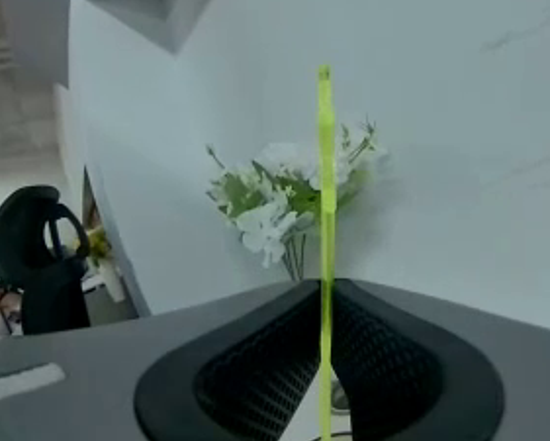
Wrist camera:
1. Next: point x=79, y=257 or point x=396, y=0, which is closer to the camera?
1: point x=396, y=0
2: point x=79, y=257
1
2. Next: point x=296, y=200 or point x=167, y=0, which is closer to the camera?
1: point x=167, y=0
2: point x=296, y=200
2
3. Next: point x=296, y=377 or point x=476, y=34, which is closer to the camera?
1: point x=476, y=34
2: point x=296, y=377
2
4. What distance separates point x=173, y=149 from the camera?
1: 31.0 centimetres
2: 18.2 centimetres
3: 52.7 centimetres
3
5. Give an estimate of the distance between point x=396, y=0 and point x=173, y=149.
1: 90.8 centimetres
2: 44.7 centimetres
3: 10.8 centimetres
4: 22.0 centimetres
2
